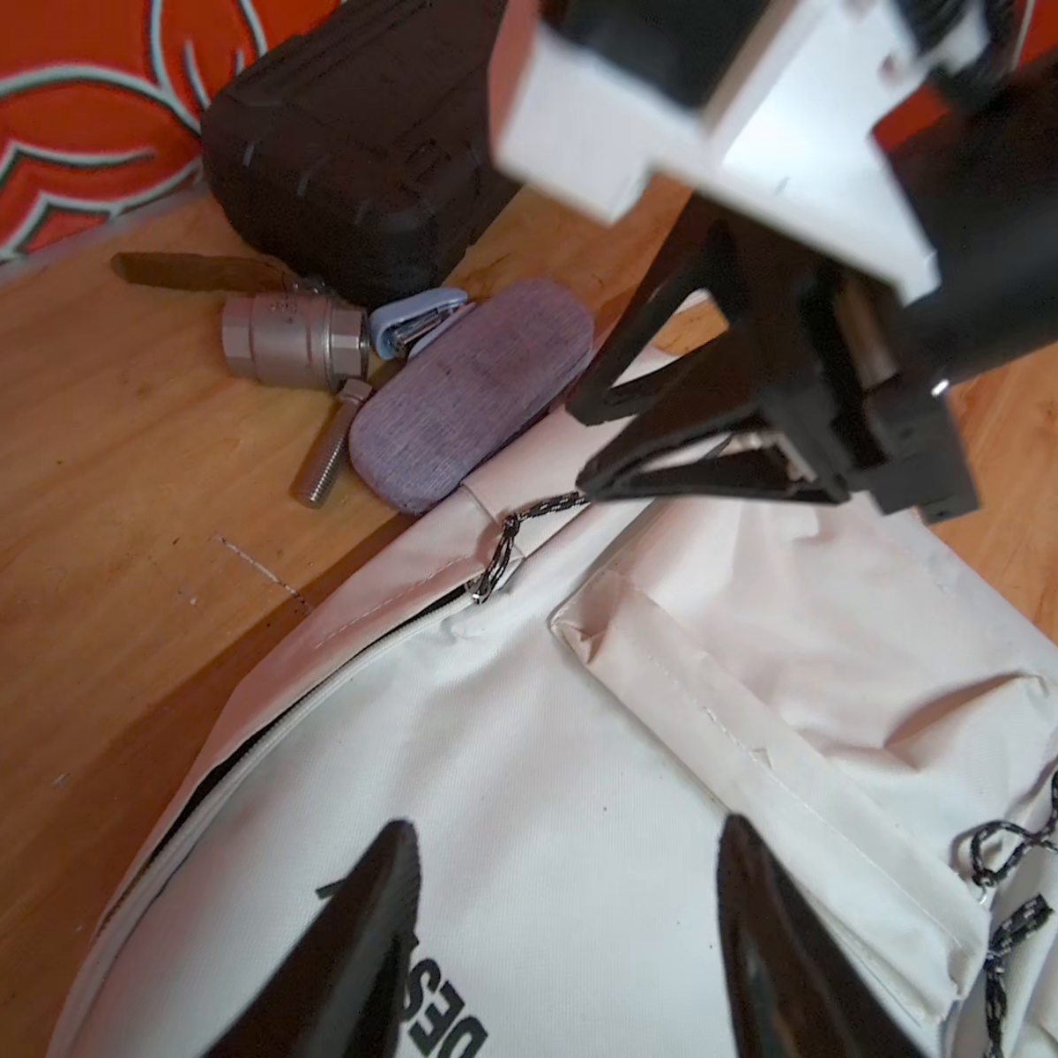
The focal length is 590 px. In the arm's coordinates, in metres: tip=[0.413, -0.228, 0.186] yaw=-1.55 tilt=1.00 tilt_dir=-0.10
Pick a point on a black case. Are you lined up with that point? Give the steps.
Black case: pixel (353, 178)
Spot straight below the gripper: (489, 867)
Error right in the image ≈ -0.089 m
Error up in the image ≈ 0.290 m
Image right, in the arm's axes = (cos(yaw), sin(yaw)) = (cos(-1.55), sin(-1.55)) = (0.021, -1.000)
Image up, in the arm's axes = (-sin(yaw), cos(yaw)) = (1.000, 0.021)
Move = error right * image right + error up * image up = -0.089 * (0.021, -1.000) + 0.290 * (1.000, 0.021) = (0.288, 0.095) m
Target = tip + move = (0.413, -0.228) + (0.288, 0.095) = (0.701, -0.133) m
Distance to move = sqrt(0.288^2 + 0.095^2) = 0.303 m
Lined up (within 0.02 m)? 0.303 >= 0.02, so no
